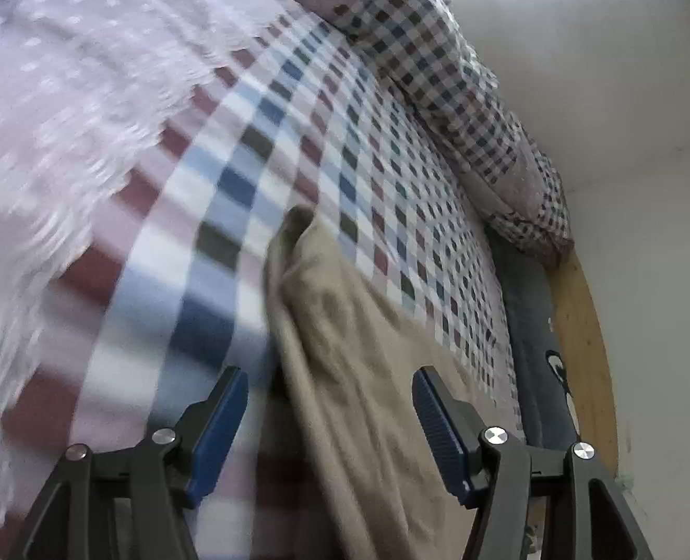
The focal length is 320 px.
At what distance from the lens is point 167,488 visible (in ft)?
0.160

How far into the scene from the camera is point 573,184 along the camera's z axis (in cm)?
136.0

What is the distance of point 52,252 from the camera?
0.226 ft

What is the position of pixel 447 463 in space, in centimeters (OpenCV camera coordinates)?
(2.9, 5.0, 7.5)

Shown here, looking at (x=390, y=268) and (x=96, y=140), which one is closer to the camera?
(x=96, y=140)

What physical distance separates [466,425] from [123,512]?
0.110 m

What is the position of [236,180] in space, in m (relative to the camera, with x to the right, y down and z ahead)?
(-0.054, -0.050, 0.149)

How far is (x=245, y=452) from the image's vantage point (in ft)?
0.365

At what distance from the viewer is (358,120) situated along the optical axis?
334 millimetres

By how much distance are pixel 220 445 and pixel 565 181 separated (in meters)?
1.847

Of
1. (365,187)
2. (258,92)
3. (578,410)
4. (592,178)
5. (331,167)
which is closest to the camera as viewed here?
(258,92)

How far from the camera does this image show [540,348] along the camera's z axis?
2.968 ft

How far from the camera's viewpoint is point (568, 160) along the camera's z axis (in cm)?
124.1

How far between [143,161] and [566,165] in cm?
175.3

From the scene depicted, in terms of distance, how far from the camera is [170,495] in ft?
0.157

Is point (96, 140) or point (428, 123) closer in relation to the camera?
point (96, 140)

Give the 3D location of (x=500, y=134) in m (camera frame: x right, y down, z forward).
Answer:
(0.425, -0.395, 0.734)

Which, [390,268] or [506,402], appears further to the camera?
[506,402]

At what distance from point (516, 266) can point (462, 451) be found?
3.998ft

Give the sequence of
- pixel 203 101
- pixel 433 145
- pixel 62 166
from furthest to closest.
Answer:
pixel 433 145 > pixel 203 101 > pixel 62 166

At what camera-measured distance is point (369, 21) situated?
1.494 feet

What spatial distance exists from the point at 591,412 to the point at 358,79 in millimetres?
1317

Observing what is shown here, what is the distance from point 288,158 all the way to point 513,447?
0.190 meters
